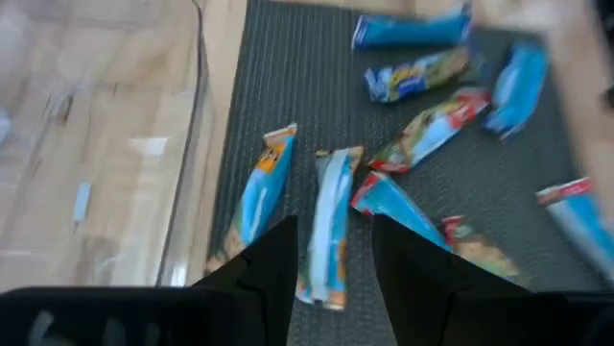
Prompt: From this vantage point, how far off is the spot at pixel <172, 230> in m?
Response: 0.257 m

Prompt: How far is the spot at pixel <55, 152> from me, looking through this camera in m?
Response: 0.271 m

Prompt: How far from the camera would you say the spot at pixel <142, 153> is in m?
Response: 0.278 m

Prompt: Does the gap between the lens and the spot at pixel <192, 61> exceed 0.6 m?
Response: no

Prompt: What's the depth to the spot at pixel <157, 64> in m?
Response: 0.310 m

